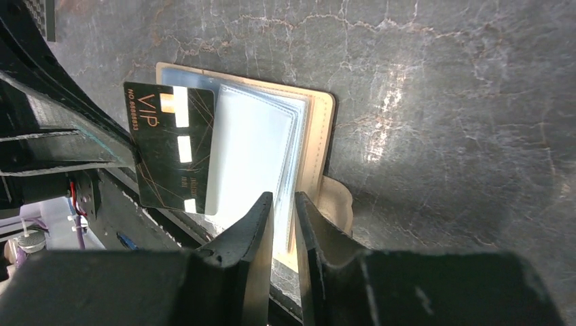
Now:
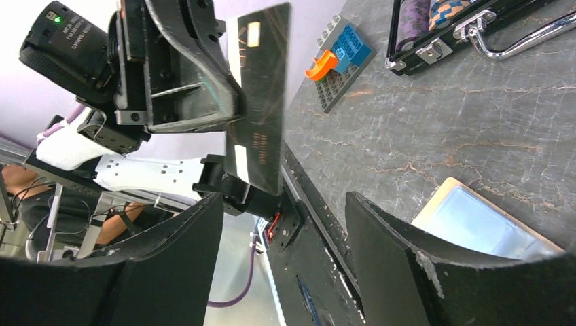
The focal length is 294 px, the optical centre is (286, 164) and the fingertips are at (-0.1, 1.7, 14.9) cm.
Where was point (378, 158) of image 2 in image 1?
[112, 70]
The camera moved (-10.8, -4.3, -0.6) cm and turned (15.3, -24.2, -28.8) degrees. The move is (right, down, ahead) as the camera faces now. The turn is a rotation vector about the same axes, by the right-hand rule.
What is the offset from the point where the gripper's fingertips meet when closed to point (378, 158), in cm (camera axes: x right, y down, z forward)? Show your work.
In image 1: (112, 70)
Lens distortion: small
Corrected for the turn = (112, 70) rotated by (-15.3, 24.2, 28.8) degrees = (291, 124)
Parallax in x = 291 − 378 = -87 px
Pixels from centre = 291 − 286 = 5 px
Depth = (focal length × move right − pixels from centre × move ahead) ÷ parallax = (294 × (-10.8) − 5 × (-0.6)) ÷ (-87) = (-3175.2 − (-3)) ÷ (-87) = -3172.2 ÷ (-87) = 36.5 cm
Right of the camera = (x − centre x) × depth ÷ focal length = (378 − 286) × 36.5 ÷ 294 = 11.4 cm
Down from the camera = (y − centre y) × depth ÷ focal length = (158 − 164) × 36.5 ÷ 294 = -0.7 cm
Offset = (right, down, depth) − fingertips = (11.4, -0.7, 36.5) − (-0.1, 1.7, 14.9) = (11.5, -2.4, 21.6) cm
Would the fingertips close on that exact spot? no
